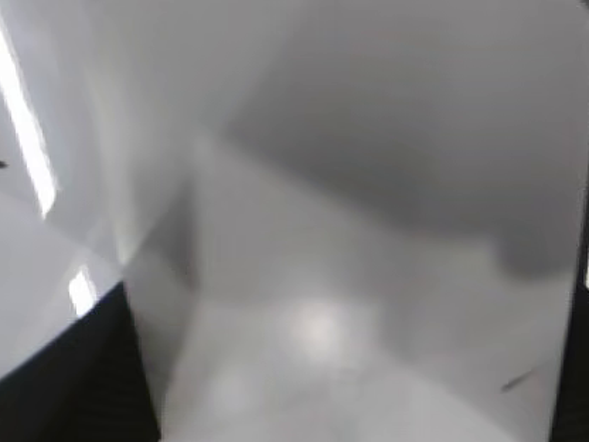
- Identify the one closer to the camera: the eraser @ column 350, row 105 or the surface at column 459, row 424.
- The eraser @ column 350, row 105.
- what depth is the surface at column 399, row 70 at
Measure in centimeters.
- About 7.8 centimeters.
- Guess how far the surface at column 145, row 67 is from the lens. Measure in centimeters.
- About 8.3 centimeters.
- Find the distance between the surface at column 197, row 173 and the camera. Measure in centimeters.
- About 8.8 centimeters.
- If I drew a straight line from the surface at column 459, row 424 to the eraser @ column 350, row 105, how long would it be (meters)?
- About 0.050 meters.
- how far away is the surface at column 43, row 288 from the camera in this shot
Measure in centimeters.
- About 14.8 centimeters.
